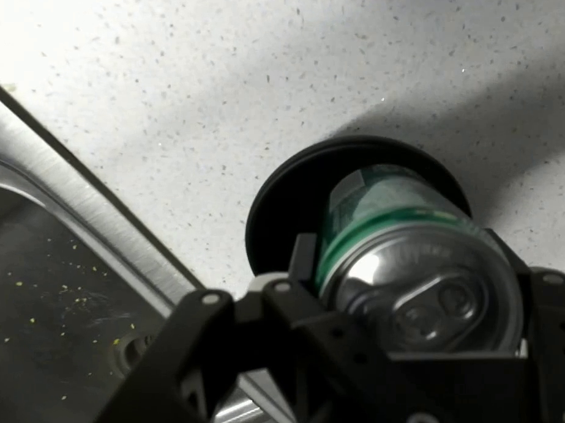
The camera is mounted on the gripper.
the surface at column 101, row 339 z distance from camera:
20 inches
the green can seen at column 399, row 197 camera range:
6 inches
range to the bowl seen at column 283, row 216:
9 inches
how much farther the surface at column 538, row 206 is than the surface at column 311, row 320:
7 inches
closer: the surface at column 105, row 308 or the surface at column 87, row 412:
The surface at column 105, row 308
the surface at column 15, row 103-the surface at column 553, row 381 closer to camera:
The surface at column 553, row 381
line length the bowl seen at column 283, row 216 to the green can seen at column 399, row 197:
4 inches
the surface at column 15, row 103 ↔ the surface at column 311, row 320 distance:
10 inches
